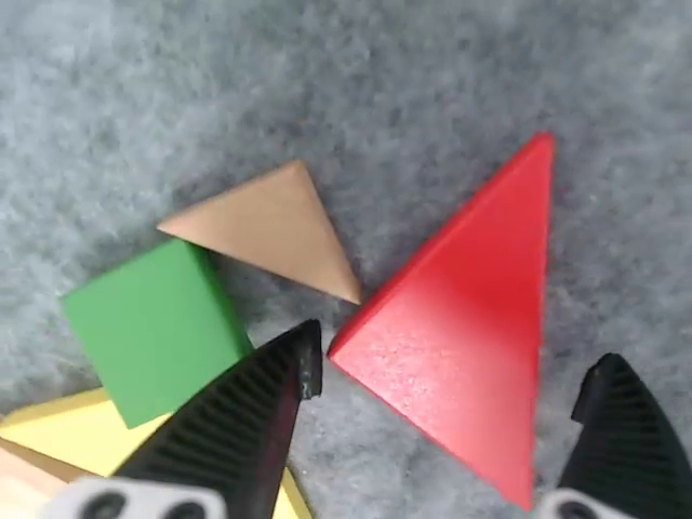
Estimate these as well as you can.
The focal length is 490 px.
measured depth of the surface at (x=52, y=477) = 14.2 cm
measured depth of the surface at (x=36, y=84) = 11.1 cm
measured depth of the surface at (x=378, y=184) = 11.3 cm
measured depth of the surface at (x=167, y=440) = 8.5 cm
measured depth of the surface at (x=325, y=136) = 11.0 cm
